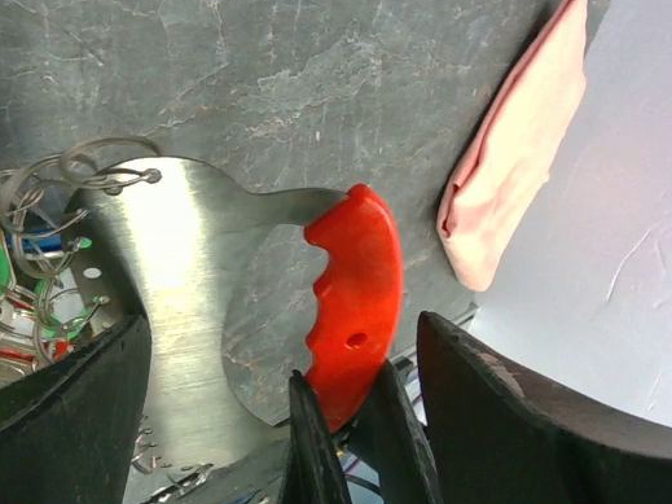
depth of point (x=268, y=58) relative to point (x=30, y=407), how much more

153 mm.

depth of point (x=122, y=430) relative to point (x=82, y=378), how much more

22 mm.

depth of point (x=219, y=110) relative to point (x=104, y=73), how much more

50 mm.

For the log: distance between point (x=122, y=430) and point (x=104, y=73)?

116 mm.

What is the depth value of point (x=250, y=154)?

253 mm.

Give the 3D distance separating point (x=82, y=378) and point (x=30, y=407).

14 mm.

